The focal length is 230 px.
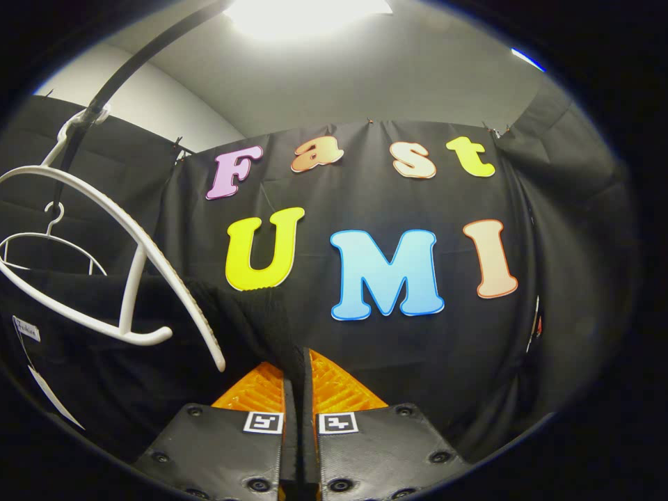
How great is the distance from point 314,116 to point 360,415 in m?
3.032

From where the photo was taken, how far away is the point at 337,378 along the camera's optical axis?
3.83 inches

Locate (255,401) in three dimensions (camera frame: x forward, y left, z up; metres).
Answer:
(0.072, 0.031, -0.076)

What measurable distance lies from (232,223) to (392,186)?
0.653 meters

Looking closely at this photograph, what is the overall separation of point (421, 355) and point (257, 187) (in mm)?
933

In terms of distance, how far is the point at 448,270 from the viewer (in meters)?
0.645

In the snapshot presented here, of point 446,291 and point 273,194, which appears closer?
point 446,291

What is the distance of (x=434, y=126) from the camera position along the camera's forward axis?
85.9 centimetres

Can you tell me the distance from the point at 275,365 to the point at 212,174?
1145 millimetres

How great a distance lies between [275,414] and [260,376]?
39 millimetres

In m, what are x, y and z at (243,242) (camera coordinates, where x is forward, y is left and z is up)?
(0.777, 0.336, 0.035)

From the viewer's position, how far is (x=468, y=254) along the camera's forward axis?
2.142 ft

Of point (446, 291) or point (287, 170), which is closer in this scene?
point (446, 291)

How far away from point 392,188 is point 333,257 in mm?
360

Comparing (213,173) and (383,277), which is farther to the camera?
(213,173)

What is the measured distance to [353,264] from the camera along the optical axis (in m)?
0.683

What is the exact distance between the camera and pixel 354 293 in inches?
25.49

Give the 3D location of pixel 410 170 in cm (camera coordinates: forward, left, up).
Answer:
(78.8, -31.0, 35.4)

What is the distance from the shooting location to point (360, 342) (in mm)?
587

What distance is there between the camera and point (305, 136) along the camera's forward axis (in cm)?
90.9

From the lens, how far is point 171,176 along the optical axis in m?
0.964
